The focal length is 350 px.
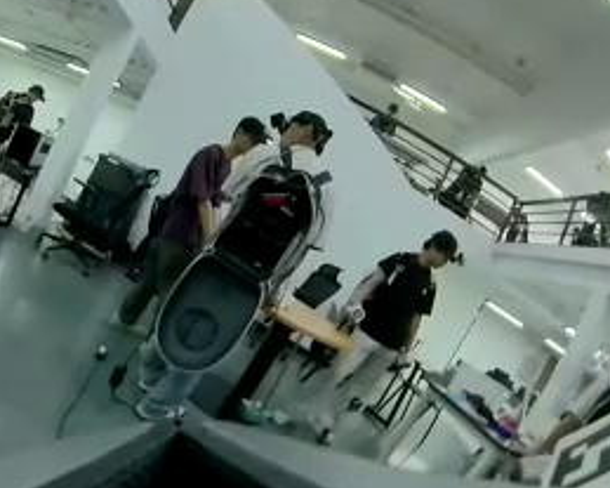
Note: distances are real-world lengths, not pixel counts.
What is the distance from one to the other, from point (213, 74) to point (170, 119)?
70.3 cm

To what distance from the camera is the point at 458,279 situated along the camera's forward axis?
15.320ft

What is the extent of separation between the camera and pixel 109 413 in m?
1.361

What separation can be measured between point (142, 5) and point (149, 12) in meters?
0.168

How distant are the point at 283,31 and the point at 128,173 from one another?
242.1 cm

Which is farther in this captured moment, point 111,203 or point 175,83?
point 175,83

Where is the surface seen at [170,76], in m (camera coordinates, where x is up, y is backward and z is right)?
(1.934, -3.609, -1.421)

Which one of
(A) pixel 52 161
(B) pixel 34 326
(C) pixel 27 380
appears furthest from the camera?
(A) pixel 52 161

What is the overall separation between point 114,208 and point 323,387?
7.527 ft

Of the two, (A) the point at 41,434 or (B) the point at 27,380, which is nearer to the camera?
(A) the point at 41,434

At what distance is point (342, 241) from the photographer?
4175 mm

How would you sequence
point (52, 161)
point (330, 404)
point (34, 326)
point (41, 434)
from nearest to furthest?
point (41, 434)
point (34, 326)
point (330, 404)
point (52, 161)

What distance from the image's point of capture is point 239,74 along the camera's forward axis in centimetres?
373.1

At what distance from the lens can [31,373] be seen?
1.228 metres

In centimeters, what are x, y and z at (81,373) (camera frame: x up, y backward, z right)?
(-67.5, -147.4, -108.4)

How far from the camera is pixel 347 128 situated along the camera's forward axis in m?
4.062

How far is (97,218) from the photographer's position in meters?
2.782

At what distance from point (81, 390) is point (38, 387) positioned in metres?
0.219

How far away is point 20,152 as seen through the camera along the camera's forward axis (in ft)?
9.777

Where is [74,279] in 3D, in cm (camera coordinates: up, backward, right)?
(-29.4, -242.8, -182.5)

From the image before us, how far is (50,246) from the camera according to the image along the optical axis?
2.572m

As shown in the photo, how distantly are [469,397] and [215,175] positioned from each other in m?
2.093

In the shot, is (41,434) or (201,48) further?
(201,48)
